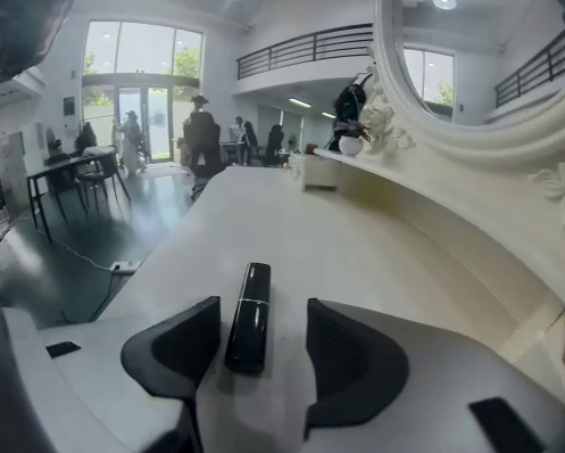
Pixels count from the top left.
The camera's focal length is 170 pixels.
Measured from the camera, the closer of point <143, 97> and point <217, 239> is point <217, 239>.
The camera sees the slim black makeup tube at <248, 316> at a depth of four inches.
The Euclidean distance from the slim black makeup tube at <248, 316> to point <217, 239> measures five inches.
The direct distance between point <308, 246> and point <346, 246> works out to two inches.
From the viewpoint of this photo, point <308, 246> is eight inches away.
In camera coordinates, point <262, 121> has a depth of one hundred ninety-five inches.
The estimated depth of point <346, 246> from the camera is eight inches.
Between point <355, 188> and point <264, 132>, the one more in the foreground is point <355, 188>.
